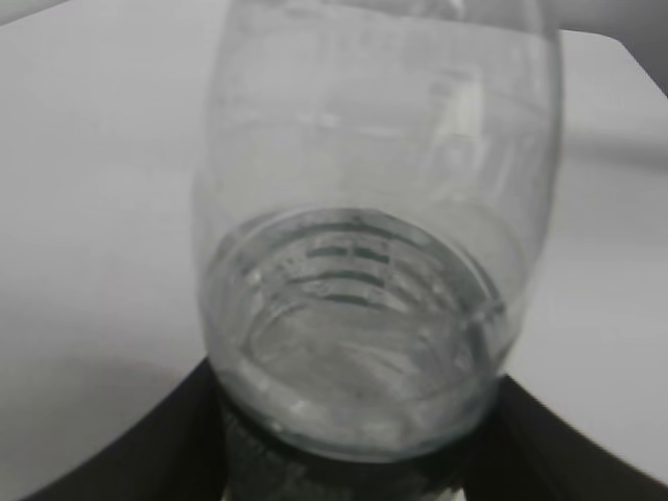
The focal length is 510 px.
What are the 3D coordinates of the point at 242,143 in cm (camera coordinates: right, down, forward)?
(-5.9, -5.8, 33.2)

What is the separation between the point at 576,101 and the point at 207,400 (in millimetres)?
423

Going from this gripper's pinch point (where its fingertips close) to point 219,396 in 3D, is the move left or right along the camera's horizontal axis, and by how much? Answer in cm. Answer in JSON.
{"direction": "left", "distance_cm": 2.5}

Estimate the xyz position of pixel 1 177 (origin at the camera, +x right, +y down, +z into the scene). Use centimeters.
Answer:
(-18.1, -3.0, 28.2)

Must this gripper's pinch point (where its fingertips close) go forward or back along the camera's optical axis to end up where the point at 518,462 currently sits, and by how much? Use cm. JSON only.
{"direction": "back", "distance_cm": 4.1}

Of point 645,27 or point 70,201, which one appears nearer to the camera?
point 70,201

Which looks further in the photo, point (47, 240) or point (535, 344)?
point (47, 240)

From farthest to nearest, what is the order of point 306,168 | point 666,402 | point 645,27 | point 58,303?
point 645,27, point 306,168, point 58,303, point 666,402

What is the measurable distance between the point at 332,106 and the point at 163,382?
0.250 meters

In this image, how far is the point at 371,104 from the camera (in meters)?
0.386

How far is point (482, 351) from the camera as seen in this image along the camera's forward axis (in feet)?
0.676

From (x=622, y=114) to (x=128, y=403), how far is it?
40.9cm

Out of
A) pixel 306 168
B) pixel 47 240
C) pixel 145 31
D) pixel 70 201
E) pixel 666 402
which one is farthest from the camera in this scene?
pixel 145 31

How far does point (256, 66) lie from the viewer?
1.365ft

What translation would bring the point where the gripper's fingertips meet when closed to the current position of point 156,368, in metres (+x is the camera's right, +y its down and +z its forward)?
(-0.068, 0.014, 0.069)

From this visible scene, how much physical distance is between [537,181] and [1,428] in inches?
11.60

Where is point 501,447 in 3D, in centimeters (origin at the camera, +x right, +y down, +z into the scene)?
(2.8, 3.6, 8.7)

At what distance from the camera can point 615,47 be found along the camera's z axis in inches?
21.92

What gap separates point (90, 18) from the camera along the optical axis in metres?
0.522

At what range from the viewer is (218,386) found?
3.90 inches

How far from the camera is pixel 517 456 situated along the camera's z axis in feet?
0.262

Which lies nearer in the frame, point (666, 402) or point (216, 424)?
point (216, 424)

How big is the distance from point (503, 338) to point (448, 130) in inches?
7.79

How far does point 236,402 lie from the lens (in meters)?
0.110

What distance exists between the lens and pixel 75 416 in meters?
0.171

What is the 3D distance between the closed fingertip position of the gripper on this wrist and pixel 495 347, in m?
0.109
